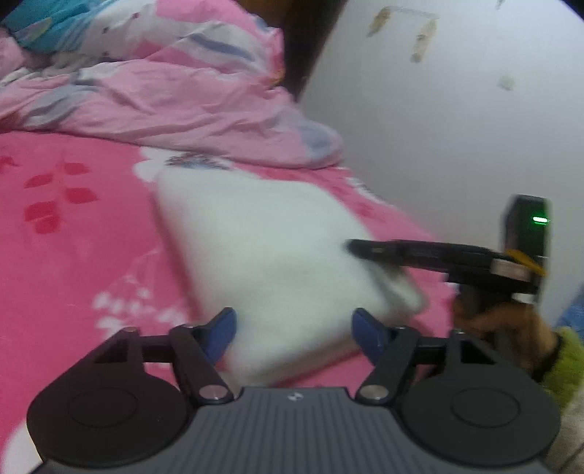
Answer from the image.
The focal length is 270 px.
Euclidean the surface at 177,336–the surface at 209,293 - 0.086 metres
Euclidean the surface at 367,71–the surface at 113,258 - 1.879 metres
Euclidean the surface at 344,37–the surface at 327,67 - 0.296 metres
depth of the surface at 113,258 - 0.191 metres
